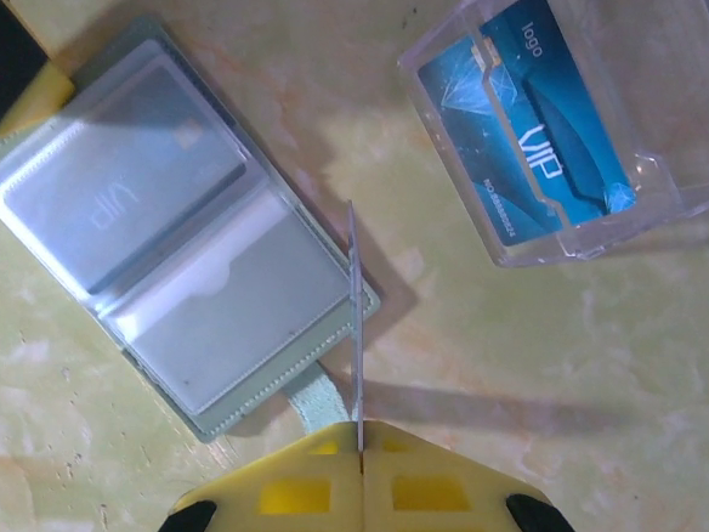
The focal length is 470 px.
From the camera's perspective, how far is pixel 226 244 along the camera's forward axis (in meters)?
0.203

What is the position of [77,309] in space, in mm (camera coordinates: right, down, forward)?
(-124, 19, 210)

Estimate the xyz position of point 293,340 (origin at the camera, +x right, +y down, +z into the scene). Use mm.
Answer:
(-27, 33, 211)

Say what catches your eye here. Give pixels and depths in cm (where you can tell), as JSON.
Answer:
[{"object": "thin card", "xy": [357, 321]}, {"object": "blue card", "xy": [543, 114], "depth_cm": 17.7}, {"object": "grey-green bifold card holder", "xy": [179, 228], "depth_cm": 19.9}, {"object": "clear plastic rectangular tray", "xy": [681, 90]}]

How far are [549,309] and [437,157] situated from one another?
90 millimetres

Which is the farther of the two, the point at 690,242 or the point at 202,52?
the point at 690,242

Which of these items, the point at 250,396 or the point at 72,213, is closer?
the point at 72,213

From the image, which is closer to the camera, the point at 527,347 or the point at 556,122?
the point at 556,122

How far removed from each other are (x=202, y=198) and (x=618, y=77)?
0.634ft

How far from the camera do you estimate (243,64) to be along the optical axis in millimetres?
201

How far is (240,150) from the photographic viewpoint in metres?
0.194

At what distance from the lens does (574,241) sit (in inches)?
7.81

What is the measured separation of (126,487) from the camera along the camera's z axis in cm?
22.2

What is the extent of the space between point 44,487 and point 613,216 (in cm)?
27.8

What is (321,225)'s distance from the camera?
21.2cm

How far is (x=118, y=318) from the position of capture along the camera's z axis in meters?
0.204

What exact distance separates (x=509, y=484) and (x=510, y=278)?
0.165 metres

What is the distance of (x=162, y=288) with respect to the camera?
8.00 inches
